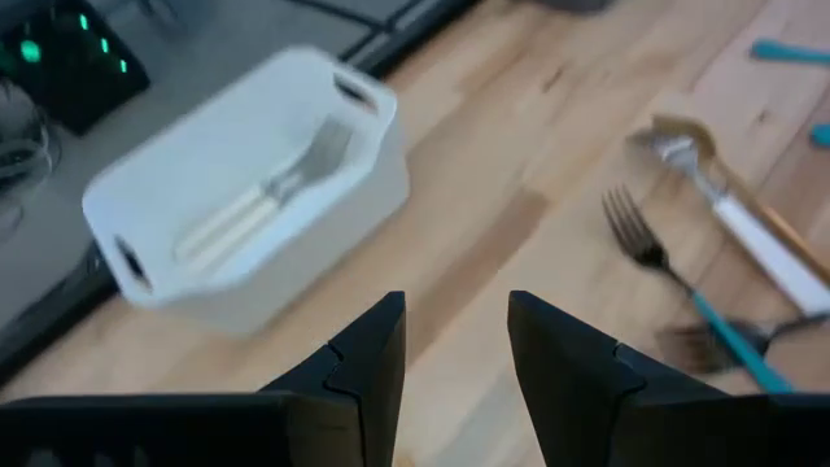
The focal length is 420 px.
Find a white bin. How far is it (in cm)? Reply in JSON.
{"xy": [240, 138], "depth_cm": 33.9}
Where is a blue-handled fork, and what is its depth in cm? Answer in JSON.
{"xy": [641, 245], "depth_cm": 26.6}
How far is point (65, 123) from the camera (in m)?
2.040
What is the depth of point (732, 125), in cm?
30.5
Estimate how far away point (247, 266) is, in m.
0.248
